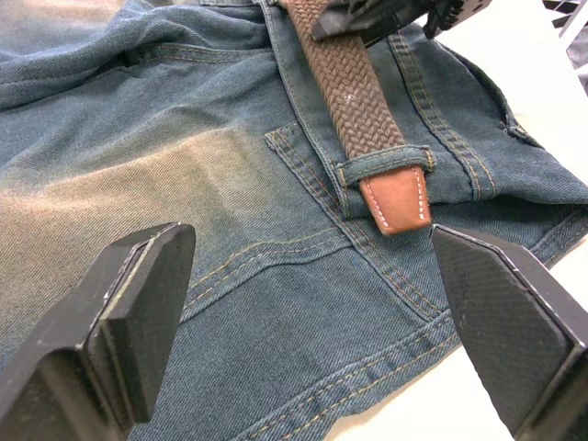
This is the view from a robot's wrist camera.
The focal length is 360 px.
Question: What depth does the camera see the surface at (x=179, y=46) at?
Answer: 0.247 m

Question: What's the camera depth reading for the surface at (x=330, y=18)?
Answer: 0.212 m

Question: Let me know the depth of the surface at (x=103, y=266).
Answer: 0.070 m

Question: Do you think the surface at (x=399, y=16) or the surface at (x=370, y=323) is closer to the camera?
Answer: The surface at (x=370, y=323)

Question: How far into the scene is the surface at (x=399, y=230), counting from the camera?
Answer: 0.186 m

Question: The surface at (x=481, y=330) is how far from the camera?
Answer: 0.082 m

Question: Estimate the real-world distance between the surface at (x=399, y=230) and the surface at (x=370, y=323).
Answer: 0.050 m

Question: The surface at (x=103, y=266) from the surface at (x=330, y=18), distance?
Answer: 0.199 m

